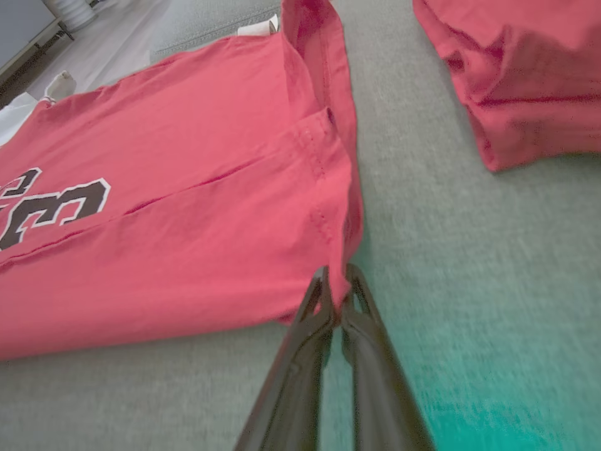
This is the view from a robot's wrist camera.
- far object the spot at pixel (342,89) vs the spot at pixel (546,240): The spot at pixel (342,89)
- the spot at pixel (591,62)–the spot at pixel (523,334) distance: 9 cm
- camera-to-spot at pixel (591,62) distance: 9 cm
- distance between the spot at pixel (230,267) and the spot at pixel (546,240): 12 cm
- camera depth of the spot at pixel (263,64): 22 cm
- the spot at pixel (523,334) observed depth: 8 cm
